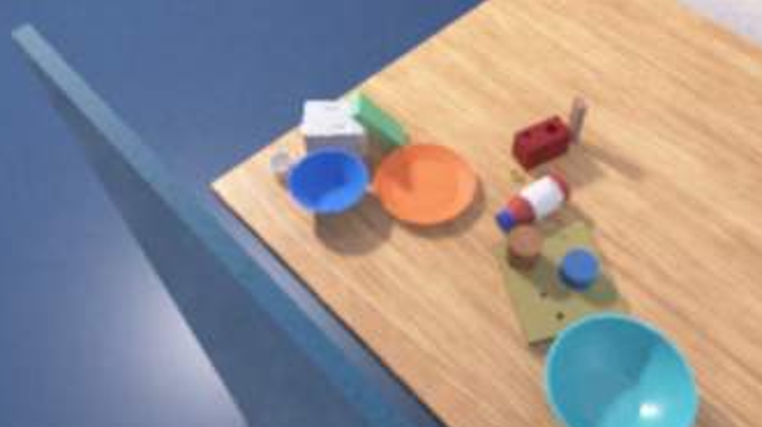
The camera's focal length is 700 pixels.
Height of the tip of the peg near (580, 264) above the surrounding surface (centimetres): 2.6
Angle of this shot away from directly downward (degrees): 34
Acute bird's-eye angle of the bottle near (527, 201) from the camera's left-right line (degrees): 33
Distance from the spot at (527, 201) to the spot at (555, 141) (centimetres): 12.1
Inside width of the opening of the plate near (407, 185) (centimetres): 14.5
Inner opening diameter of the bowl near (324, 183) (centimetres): 10.7
